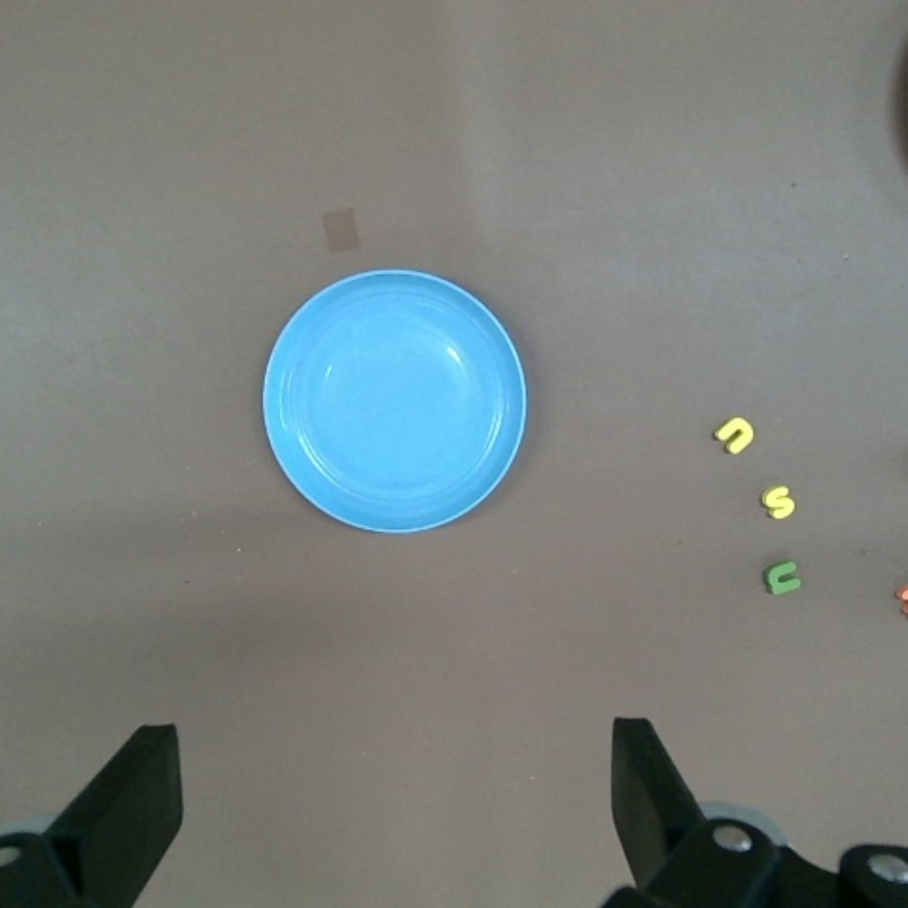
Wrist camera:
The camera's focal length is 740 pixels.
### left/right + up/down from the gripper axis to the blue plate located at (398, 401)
Left by 2.8 cm; up by 7.3 cm.

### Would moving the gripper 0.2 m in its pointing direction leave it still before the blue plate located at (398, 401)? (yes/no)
Yes.

